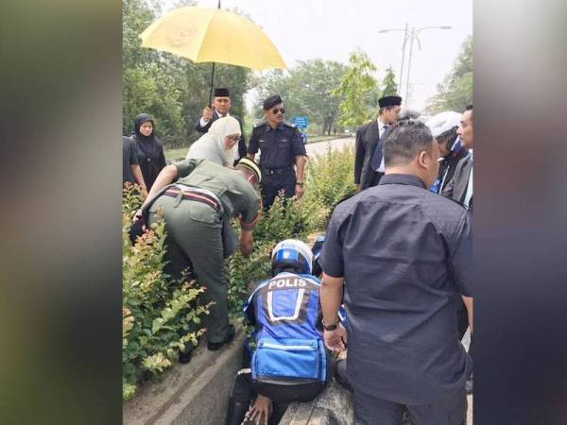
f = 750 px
Let me know the length of the green uniform trousers at pixel (200,251). I need it in meters. Leave out the unit.
=> 0.89
Would the green uniform trousers at pixel (200,251) go between two walls 0.58 m apart? Return a boolean.
=> True
